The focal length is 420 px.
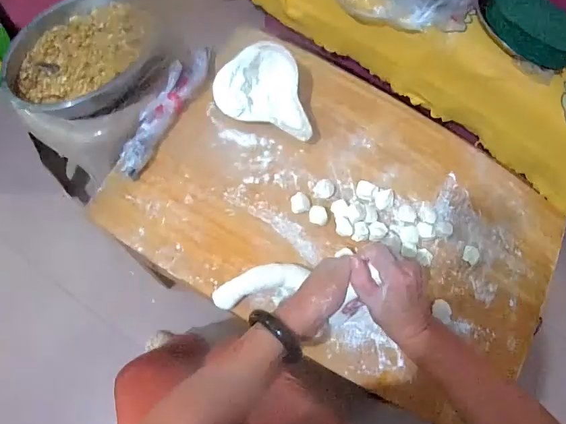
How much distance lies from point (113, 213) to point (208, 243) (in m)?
0.154

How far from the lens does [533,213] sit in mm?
635

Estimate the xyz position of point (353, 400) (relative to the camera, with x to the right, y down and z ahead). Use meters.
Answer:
(0.089, 0.233, 0.478)

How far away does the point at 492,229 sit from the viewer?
618 millimetres

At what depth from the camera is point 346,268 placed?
44.4 cm

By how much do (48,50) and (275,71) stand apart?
0.390m

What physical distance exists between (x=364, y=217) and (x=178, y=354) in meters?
0.328

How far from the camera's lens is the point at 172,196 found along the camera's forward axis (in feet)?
1.954

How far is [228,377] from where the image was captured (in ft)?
1.222

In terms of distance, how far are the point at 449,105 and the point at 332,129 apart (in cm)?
48.6

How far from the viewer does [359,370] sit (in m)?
0.522

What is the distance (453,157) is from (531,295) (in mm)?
262

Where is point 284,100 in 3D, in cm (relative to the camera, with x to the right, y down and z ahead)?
(0.1, -16.5, 60.3)

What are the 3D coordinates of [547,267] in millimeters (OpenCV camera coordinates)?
(445, 81, 598)

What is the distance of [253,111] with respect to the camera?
612 mm

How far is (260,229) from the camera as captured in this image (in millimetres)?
586

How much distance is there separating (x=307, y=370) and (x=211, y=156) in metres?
0.340

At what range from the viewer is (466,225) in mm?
612
